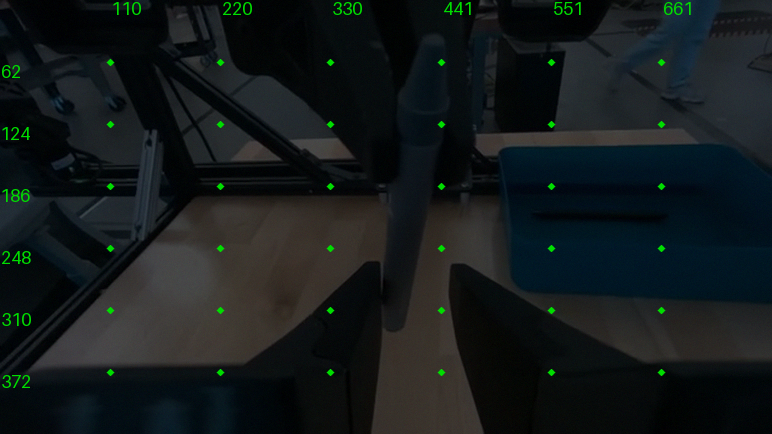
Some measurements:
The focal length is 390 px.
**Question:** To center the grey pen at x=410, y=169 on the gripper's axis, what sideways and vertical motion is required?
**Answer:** For a straight-on approach to the grey pen at x=410, y=169, shift the end effector 0.006 m to the left and 0.038 m up.

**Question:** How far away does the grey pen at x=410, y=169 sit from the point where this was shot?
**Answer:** From where the picture was taken, the grey pen at x=410, y=169 is about 0.073 m away.

